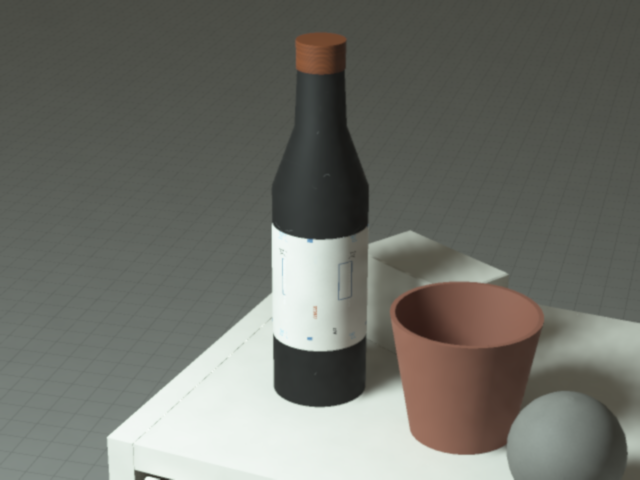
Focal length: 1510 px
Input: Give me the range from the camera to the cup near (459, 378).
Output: Depth: 87.2 centimetres.
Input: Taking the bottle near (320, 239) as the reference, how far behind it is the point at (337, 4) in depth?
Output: Depth difference is 219.9 centimetres.
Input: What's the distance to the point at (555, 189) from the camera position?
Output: Close to 213.7 centimetres.
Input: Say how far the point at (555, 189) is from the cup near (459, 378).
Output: That's roughly 129.9 centimetres.
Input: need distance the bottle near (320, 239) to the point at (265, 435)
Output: The distance is about 12.5 centimetres.
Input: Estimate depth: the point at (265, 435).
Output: Looks like 92.3 centimetres.
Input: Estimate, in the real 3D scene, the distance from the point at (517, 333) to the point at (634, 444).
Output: It comes to 9.7 centimetres.
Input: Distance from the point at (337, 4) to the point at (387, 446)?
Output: 228.0 centimetres or so.
